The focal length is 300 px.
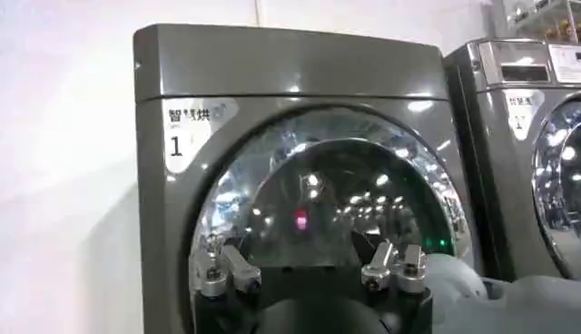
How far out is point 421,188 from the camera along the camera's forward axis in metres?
0.594

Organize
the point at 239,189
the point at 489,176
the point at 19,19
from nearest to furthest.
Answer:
the point at 239,189, the point at 489,176, the point at 19,19

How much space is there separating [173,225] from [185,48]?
0.292 meters

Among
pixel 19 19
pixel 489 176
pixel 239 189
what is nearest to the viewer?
pixel 239 189

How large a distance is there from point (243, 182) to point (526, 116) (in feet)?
2.341

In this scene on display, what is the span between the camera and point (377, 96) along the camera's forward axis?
0.601 metres

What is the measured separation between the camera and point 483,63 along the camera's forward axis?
2.381 ft

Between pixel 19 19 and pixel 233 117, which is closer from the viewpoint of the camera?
pixel 233 117

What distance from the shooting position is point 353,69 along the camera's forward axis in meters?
0.592

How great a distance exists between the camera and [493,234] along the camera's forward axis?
68.9 cm

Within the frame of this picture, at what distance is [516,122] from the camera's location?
2.321ft

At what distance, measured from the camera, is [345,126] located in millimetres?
557

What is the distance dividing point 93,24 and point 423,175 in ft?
4.647

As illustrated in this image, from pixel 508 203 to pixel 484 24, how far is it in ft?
6.413

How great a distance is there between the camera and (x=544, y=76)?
0.760 meters

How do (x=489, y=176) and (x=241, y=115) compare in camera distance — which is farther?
(x=489, y=176)

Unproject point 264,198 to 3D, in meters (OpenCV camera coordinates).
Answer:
(-0.046, 0.047, 0.512)

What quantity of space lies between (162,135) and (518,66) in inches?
33.21

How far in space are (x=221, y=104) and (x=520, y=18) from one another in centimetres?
232.8

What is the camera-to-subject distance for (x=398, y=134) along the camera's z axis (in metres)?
0.586

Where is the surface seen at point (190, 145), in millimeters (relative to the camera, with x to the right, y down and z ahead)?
(-163, -41, 483)

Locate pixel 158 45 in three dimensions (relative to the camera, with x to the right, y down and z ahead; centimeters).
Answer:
(-21.8, -20.5, 48.9)
